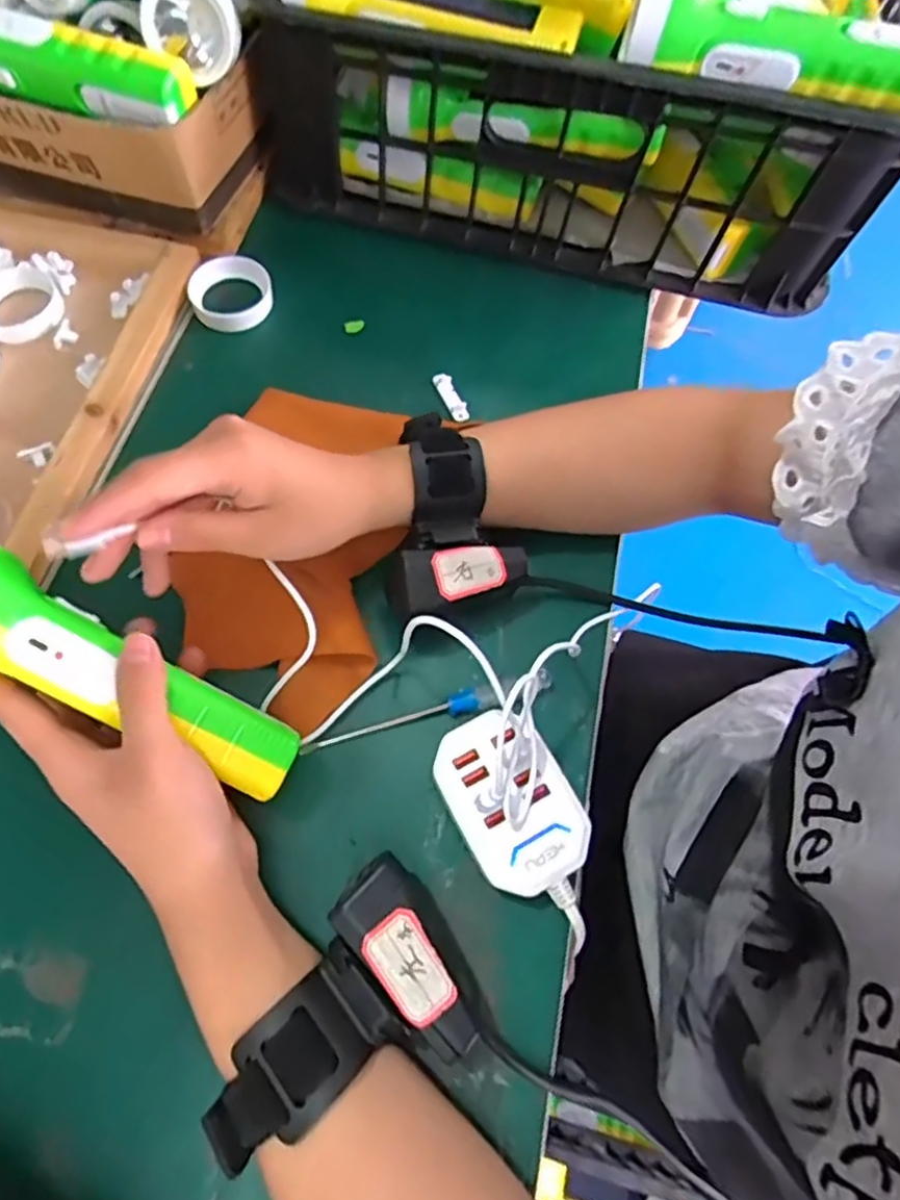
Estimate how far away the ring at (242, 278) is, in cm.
45.7
